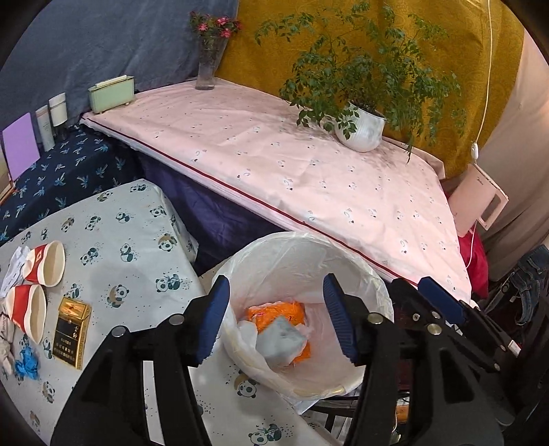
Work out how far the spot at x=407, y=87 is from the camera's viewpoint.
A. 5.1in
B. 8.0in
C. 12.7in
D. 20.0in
D
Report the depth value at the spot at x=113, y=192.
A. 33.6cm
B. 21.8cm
A
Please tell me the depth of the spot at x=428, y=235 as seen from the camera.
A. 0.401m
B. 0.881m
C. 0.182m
A
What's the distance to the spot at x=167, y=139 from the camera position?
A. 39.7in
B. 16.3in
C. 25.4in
B
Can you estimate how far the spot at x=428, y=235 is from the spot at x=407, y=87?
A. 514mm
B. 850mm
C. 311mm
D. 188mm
A
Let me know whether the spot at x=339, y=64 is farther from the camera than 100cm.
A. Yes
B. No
B
